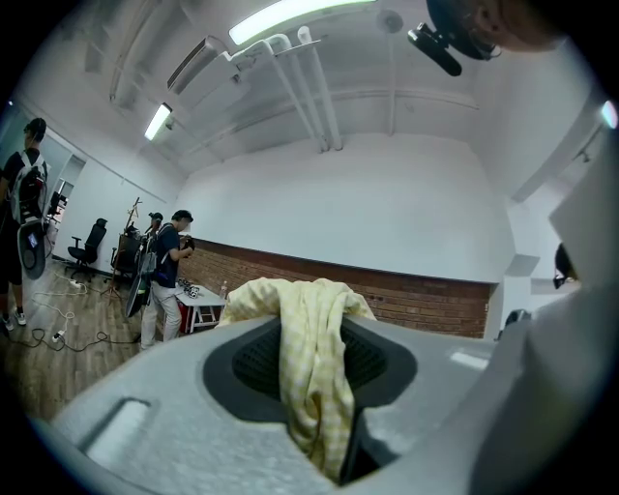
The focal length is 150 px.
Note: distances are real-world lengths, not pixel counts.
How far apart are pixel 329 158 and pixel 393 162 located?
733 mm

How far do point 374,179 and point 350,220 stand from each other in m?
0.528

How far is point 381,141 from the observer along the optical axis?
1431 mm

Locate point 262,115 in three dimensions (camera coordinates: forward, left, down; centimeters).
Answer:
(158.7, 65.5, -182.4)

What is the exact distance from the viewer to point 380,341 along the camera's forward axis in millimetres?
66

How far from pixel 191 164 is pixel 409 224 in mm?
4359

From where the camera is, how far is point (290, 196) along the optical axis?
5.296 feet

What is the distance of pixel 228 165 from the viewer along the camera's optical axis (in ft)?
7.728

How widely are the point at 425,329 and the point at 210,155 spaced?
415.9cm

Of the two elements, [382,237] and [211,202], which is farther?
[211,202]

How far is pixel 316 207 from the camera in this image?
146.2 cm

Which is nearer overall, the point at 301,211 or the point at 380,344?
the point at 380,344

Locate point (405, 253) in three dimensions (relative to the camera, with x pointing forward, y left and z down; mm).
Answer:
(1072, -790, 67)

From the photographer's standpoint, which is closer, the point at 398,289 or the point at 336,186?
the point at 398,289

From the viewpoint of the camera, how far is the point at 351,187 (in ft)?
4.573

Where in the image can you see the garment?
(312,387)

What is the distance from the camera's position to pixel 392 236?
45.10 inches

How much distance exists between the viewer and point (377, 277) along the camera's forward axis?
3.888 feet
